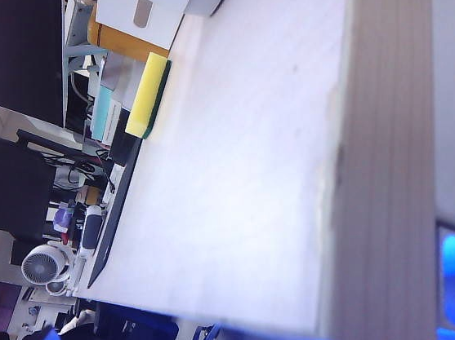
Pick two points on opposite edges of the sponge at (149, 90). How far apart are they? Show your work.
Actual span ≈ 11.5 cm
Endpoints: (136, 136), (160, 56)
Span in the image = √((160 − 136)² + (136 − 56)²) = 84 px
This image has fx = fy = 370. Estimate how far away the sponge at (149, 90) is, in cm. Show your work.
Depth = focal length × actual span / span in the image = 370 × 11.5 / 84 = 50.7 cm
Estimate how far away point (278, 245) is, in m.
0.08
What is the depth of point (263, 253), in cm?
8.4
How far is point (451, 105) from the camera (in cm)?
7.9
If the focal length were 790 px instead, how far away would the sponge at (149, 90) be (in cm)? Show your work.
Depth = focal length × actual span / span in the image = 790 × 11.5 / 84 = 108.2 cm
